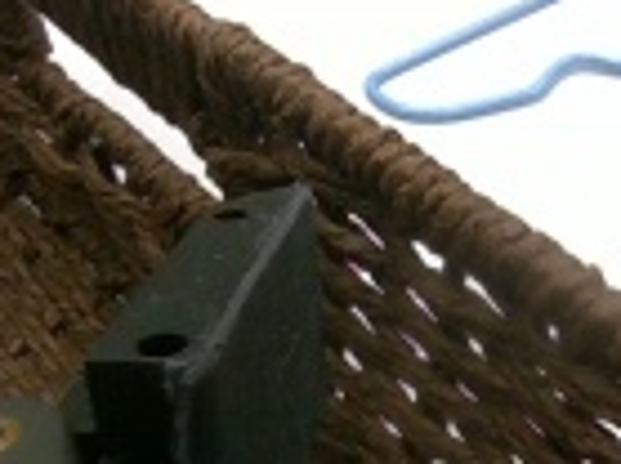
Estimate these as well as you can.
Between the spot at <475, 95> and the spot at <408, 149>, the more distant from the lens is the spot at <475, 95>.
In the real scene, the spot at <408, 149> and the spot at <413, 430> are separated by 54 millimeters, point to point.
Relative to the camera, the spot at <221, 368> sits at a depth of 83 millimeters.
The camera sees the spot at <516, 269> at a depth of 125 millimeters.
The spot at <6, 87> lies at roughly 261 millimeters from the camera.
